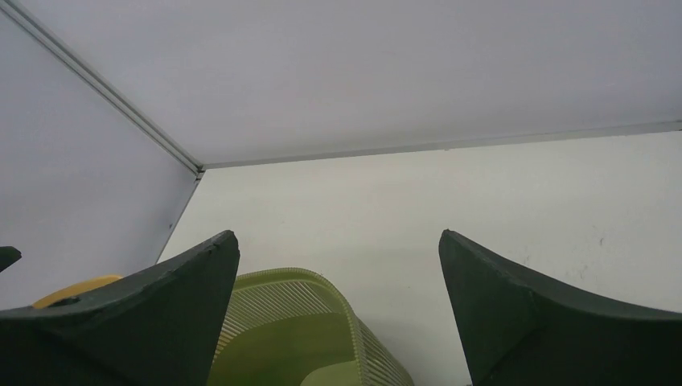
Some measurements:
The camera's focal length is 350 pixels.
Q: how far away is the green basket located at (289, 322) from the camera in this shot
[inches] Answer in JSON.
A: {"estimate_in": 15.7}
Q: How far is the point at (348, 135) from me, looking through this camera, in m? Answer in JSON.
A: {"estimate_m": 0.810}
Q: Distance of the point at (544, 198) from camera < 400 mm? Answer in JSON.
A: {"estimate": false}
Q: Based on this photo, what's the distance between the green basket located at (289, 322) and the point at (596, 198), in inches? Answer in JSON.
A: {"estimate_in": 20.5}
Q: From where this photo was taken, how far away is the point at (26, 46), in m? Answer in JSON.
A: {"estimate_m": 0.706}
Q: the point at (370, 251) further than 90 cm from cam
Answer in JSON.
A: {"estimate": false}
